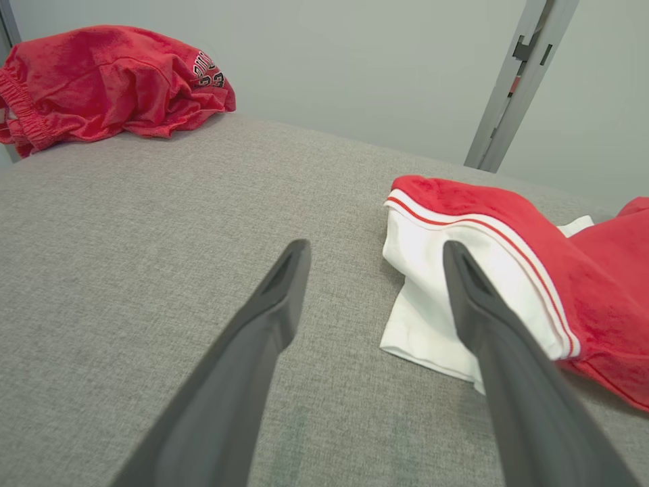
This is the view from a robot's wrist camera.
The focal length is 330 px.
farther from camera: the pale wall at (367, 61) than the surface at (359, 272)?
yes
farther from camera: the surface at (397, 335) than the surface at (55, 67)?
no
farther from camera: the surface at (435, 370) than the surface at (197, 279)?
no
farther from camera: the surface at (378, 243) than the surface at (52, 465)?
yes
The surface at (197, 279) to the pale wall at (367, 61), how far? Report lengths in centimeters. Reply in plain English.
~54.8cm
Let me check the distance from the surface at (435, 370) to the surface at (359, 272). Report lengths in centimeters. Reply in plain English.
I get 7.8cm.
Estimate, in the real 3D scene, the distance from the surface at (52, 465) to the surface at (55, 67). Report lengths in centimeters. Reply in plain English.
Around 31.8cm, point to point.
